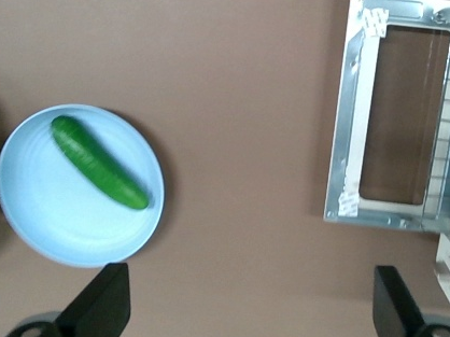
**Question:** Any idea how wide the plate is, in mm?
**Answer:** About 228 mm

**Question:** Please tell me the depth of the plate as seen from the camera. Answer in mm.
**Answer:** About 579 mm

